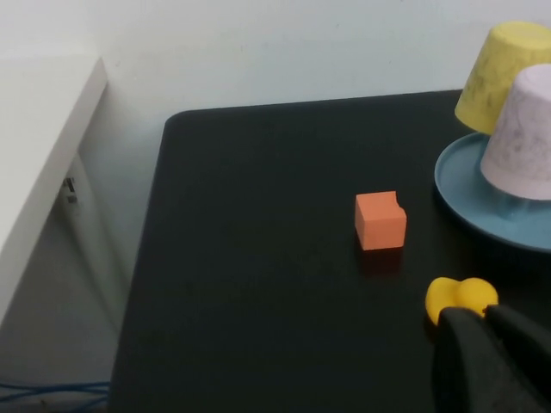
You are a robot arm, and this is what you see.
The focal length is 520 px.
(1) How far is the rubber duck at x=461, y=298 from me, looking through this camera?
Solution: 42.7 centimetres from the camera.
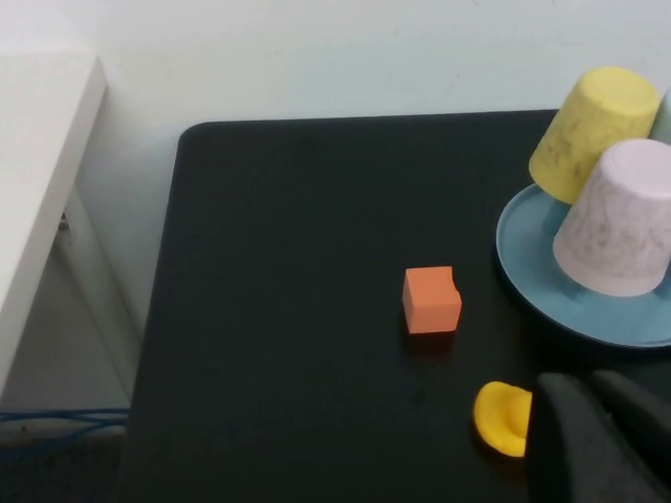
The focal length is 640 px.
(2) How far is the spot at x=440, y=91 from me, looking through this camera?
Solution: 77.5 centimetres from the camera.
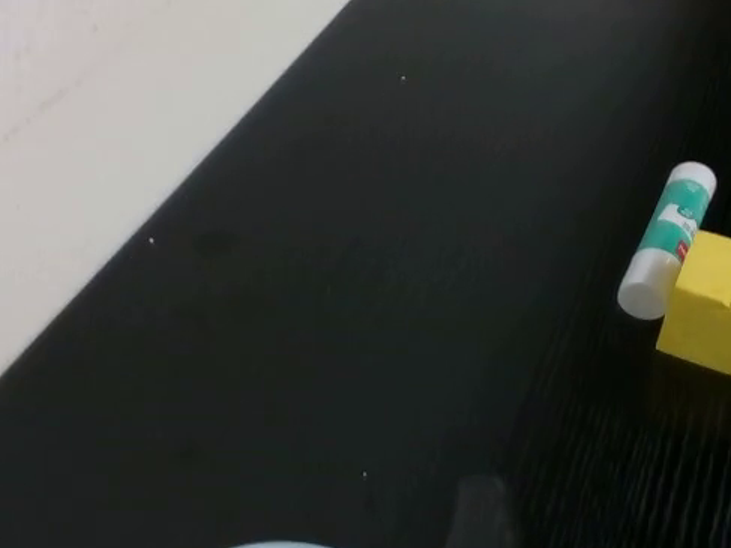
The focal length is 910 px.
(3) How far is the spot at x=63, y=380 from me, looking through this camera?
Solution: 41.4 centimetres from the camera.
